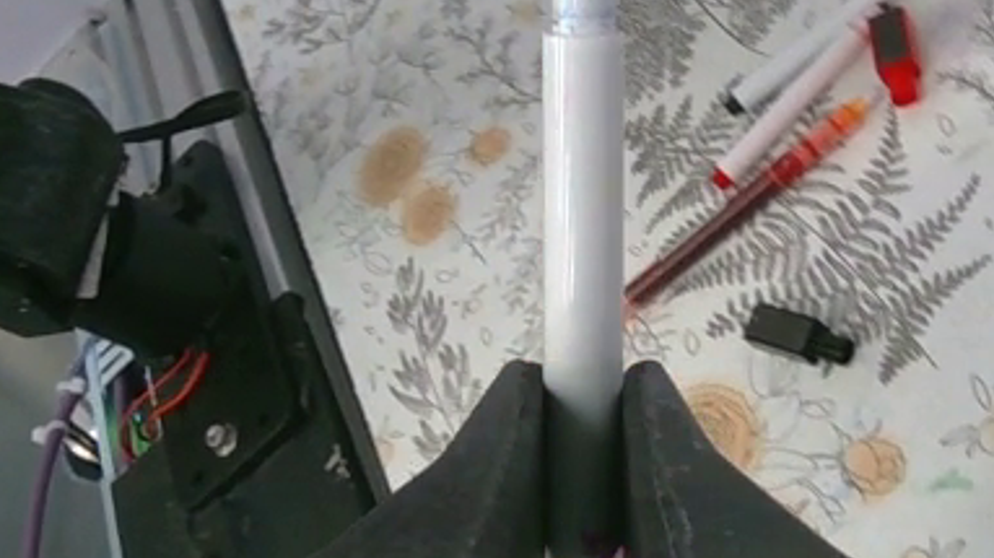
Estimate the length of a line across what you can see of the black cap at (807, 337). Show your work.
Physical size ≈ 3.4 cm
Edge pixels: (747, 320), (852, 351)
Size in pixels = √((852 − 747)² + (351 − 320)²) = 109 px
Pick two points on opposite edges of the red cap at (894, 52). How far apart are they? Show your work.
Physical size ≈ 3.5 cm
Edge pixels: (884, 7), (906, 106)
Size in pixels = √((906 − 884)² + (106 − 7)²) = 101 px
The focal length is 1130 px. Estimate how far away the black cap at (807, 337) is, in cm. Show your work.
Distance = focal length × physical size / size in pixels = 1130 × 3.4 / 109 = 35.2 cm
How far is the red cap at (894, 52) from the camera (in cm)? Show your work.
Distance = focal length × physical size / size in pixels = 1130 × 3.5 / 101 = 39.2 cm
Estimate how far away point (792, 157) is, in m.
0.380
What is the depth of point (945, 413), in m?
0.322
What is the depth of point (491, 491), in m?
0.097
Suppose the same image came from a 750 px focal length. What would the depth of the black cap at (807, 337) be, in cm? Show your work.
Distance = focal length × physical size / size in pixels = 750 × 3.4 / 109 = 23.4 cm
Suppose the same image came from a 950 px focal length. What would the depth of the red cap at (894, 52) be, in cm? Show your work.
Distance = focal length × physical size / size in pixels = 950 × 3.5 / 101 = 32.9 cm
